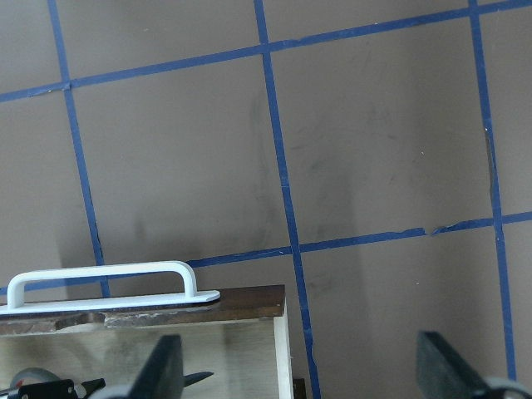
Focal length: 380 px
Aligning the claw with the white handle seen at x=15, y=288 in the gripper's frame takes 0.234 metres left and 0.036 metres down.
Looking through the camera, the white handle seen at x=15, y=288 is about 0.335 metres away.
